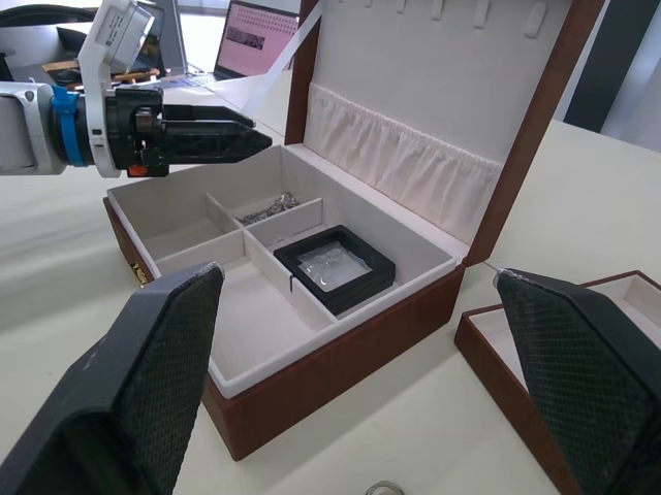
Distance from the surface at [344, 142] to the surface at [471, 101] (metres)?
~0.126 m
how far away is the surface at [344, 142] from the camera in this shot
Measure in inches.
~13.9 in
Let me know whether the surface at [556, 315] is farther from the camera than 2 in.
Yes
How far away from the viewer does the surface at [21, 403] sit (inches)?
~9.1 in
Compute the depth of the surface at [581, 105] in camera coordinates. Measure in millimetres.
~763 mm
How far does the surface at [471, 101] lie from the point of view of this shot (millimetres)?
~254 mm
